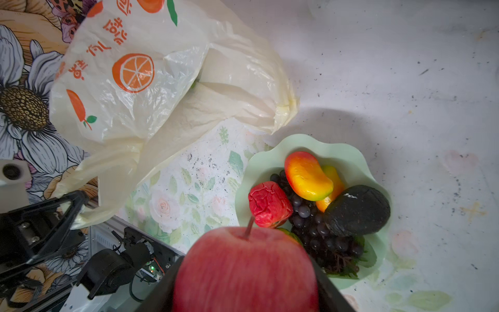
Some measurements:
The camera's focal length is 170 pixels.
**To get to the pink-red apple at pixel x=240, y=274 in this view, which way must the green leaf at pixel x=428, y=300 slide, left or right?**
left

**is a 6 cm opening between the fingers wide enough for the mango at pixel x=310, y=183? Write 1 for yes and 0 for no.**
1

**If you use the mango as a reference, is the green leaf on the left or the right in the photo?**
right

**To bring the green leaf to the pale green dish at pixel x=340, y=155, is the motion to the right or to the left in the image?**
left

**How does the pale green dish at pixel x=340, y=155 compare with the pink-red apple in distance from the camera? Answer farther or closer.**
farther

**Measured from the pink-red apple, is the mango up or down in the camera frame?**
up

